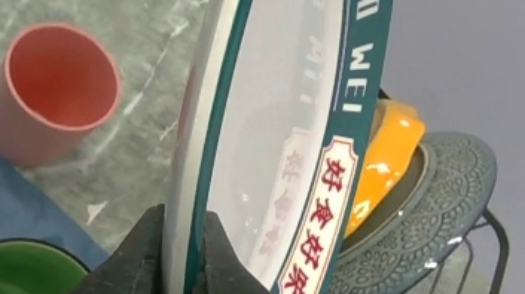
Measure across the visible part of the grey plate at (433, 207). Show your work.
True size: about 5.1 cm
Edges: (374, 211), (441, 260)
Size in the image = sqrt((441 - 374)^2 + (260 - 211)^2) = 83 px
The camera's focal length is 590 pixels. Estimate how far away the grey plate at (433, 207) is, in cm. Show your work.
Distance = focal length * true size / size in the image = 590 * 5.1 / 83 = 36.3 cm
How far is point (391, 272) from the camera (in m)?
0.365
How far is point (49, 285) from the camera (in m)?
0.362
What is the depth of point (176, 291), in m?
0.098
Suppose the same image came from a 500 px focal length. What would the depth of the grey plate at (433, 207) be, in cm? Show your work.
Distance = focal length * true size / size in the image = 500 * 5.1 / 83 = 30.7 cm
